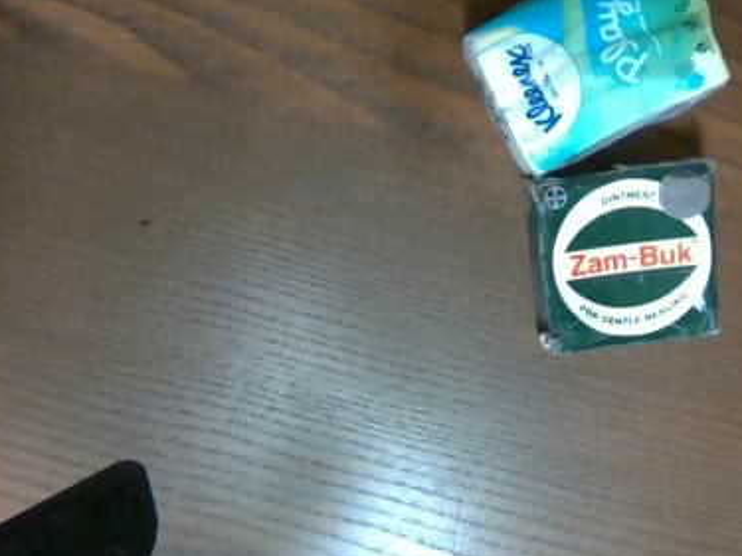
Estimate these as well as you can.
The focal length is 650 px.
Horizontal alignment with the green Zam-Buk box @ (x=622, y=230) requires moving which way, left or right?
right
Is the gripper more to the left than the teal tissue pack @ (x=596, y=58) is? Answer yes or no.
yes
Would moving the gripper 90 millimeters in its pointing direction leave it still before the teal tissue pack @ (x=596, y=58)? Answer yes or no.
yes
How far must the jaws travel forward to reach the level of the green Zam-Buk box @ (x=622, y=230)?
13.6 centimeters
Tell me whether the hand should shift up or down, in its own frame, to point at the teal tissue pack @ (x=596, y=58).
up
